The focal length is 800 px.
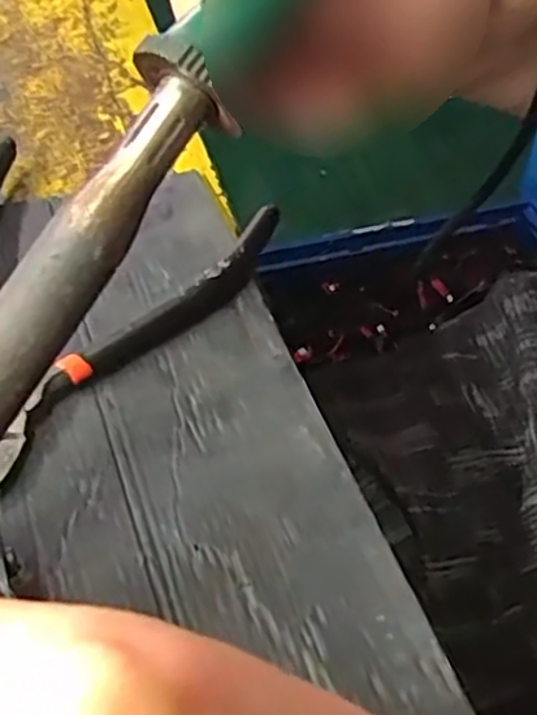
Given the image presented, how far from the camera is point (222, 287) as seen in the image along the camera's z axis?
0.288 m

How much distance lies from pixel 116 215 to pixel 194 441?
90mm

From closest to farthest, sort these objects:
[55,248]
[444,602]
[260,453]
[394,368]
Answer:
1. [55,248]
2. [260,453]
3. [444,602]
4. [394,368]

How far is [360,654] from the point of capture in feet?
0.712

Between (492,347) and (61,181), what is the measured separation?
0.230 metres

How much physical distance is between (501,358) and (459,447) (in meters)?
0.068

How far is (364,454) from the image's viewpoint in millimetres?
356

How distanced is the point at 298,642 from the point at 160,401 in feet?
0.297

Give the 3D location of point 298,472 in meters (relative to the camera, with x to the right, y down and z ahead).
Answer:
(0.009, 0.035, 0.251)

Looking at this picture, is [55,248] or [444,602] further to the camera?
[444,602]

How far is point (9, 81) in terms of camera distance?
379mm

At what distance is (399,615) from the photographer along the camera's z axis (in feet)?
0.739

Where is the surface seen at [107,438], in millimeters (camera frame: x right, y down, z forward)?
(-52, 26, 257)

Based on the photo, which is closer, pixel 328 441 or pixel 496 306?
pixel 328 441

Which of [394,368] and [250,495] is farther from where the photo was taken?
[394,368]

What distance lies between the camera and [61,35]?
0.407 metres

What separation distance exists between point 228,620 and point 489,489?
17.3cm

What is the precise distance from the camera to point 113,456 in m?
0.253

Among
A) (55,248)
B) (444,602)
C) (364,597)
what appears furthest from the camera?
(444,602)

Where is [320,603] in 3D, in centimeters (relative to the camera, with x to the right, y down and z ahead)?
(1.4, 6.7, 22.5)

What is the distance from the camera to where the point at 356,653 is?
21.7 cm

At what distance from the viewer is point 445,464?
362 mm

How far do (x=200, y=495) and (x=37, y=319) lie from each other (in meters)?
0.083
